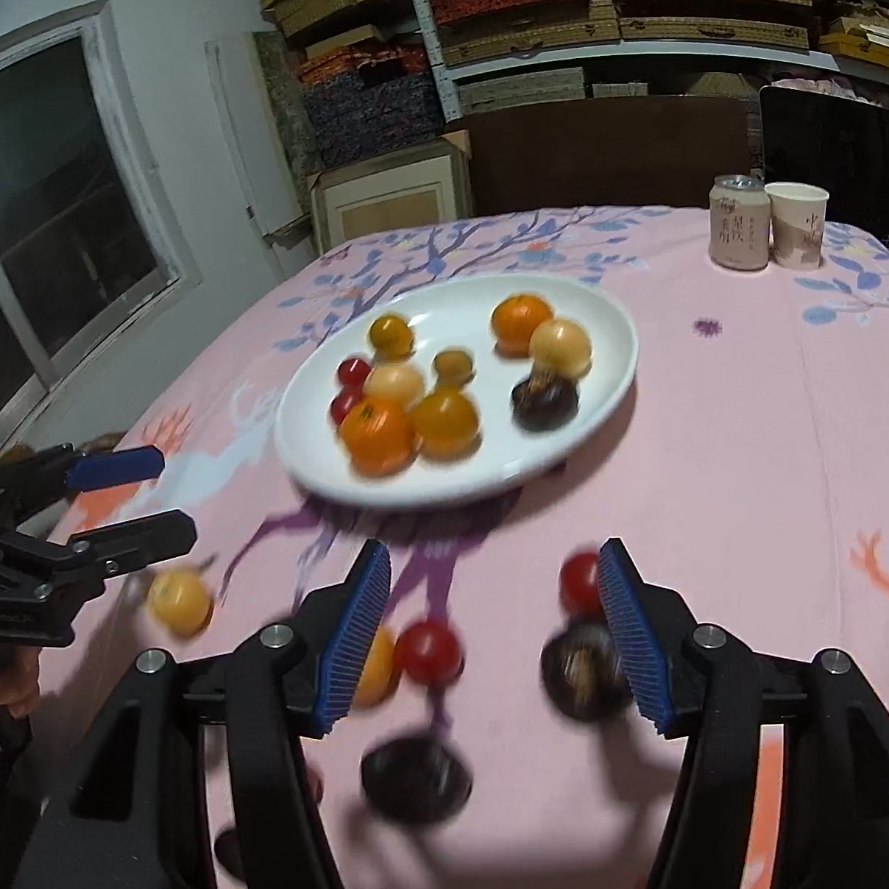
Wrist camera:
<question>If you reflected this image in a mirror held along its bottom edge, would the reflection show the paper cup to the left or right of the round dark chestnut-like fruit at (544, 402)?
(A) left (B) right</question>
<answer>B</answer>
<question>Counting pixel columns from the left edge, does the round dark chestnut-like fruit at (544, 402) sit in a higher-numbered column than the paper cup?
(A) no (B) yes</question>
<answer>A</answer>
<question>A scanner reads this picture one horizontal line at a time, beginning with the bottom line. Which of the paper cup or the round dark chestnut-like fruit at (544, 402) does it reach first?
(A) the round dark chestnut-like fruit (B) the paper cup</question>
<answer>A</answer>
